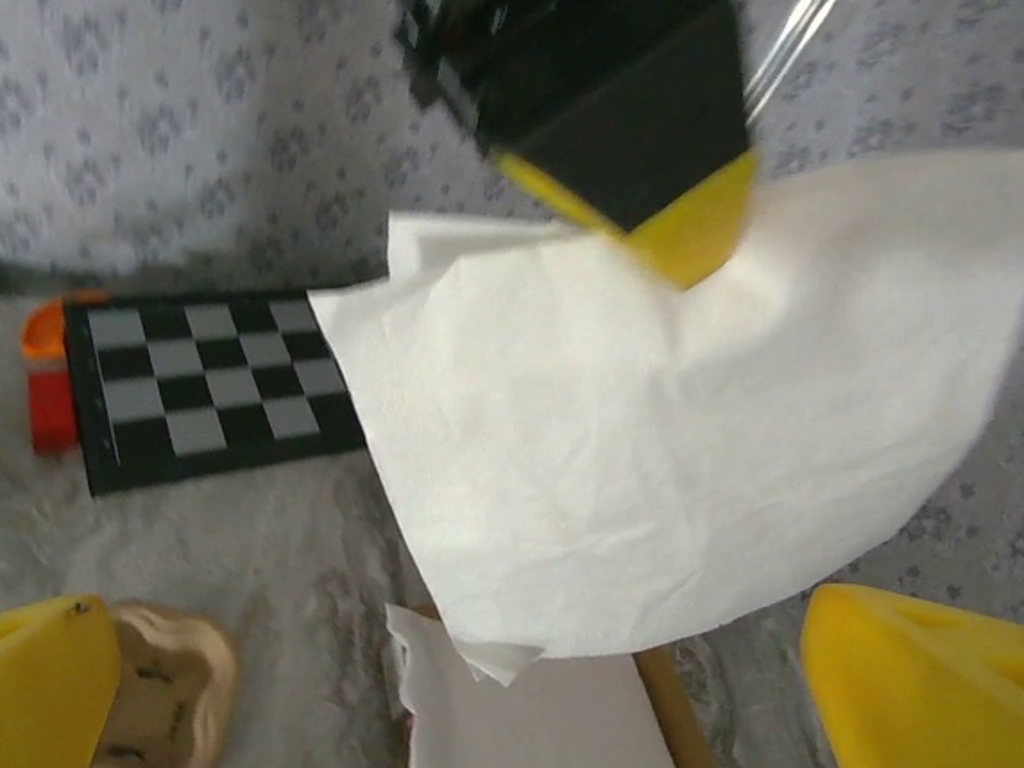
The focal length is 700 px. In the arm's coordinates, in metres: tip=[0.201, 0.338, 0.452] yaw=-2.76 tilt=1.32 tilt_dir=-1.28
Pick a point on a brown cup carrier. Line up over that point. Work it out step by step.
Brown cup carrier: pixel (167, 727)
Where the gripper would land: below the picture
Offset right in the picture ≈ -0.045 m
Offset up in the picture ≈ 0.130 m
Picture right, in the arm's axes = (cos(yaw), sin(yaw)) = (cos(-2.76), sin(-2.76)) = (-0.928, -0.372)
Picture up, in the arm's axes = (-sin(yaw), cos(yaw)) = (0.372, -0.928)
Move = offset right · picture right + offset up · picture up = -0.045 · (-0.928, -0.372) + 0.130 · (0.372, -0.928) = (0.090, -0.104) m
New position = tip + move = (0.201, 0.338) + (0.090, -0.104) = (0.291, 0.234) m
Length of the move = √(0.090² + (-0.104)²) = 0.138 m
Lined up before moving (within 0.02 m)? 0.138 ≥ 0.02, so no
